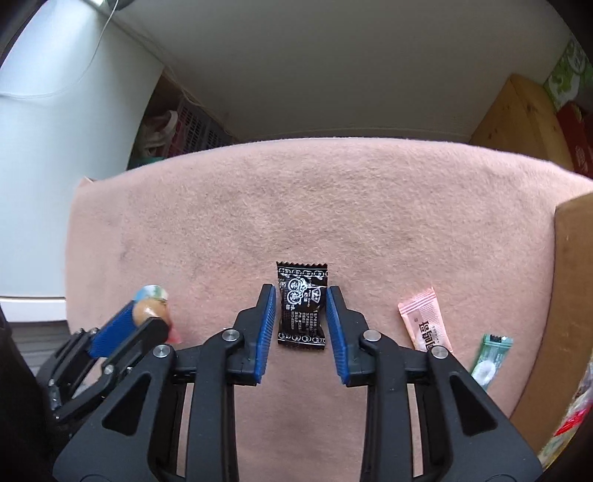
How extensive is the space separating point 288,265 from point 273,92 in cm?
66.4

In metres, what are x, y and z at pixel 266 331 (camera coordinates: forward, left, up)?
(0.087, 0.013, -0.040)

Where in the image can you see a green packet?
(489,359)

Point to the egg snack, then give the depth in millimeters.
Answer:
(148,309), 115 millimeters

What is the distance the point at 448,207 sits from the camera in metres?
0.110

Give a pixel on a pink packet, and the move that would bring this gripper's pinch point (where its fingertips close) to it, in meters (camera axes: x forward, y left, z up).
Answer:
(426, 322), offset (-0.025, -0.069, -0.012)

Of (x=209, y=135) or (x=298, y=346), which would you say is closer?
(x=298, y=346)

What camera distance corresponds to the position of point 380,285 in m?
0.117

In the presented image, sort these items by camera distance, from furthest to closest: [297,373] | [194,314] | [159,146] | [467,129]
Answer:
1. [467,129]
2. [159,146]
3. [194,314]
4. [297,373]

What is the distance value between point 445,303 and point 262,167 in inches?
5.51

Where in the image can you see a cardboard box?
[570, 278]

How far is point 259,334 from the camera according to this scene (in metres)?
0.080

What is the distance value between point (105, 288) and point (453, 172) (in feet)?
1.118

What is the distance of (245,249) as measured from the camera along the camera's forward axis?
141 millimetres

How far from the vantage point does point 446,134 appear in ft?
2.272

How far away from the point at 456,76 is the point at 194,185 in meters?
0.696

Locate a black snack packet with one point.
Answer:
(302, 311)

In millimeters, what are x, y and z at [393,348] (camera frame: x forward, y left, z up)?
(69, -34, -41)

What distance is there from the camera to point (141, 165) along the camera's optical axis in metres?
0.556

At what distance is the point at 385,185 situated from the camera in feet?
0.400

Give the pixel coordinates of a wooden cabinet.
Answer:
(519,118)

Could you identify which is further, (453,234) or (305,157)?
(305,157)

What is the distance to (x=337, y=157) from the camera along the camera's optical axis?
131 mm
